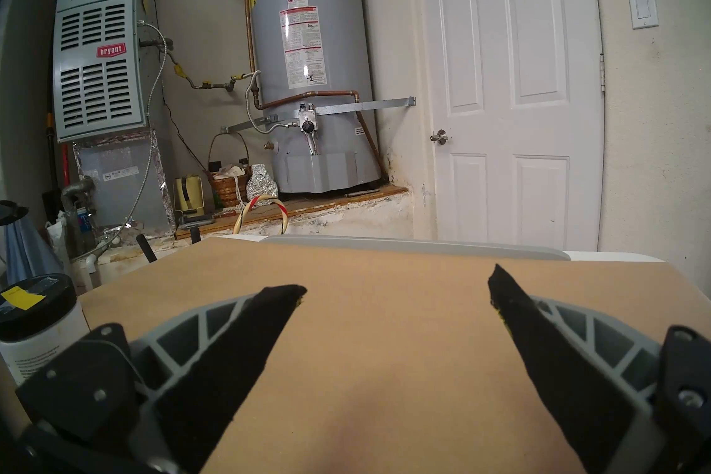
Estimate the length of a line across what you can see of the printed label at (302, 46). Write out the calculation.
Actual size ≈ 18.7 cm
Opposite edges: (284, 49), (322, 44)
Size in pixels = √((322 − 284)² + (49 − 44)²) = 38 px
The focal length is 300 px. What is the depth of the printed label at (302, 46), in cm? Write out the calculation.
Depth = focal length × actual size ÷ size in pixels = 300 × 18.7 ÷ 38 = 147.6 cm
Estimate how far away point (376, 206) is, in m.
1.57
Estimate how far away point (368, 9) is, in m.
1.64
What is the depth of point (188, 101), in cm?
159.9
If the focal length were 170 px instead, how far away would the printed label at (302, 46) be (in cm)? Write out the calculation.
Depth = focal length × actual size ÷ size in pixels = 170 × 18.7 ÷ 38 = 83.7 cm
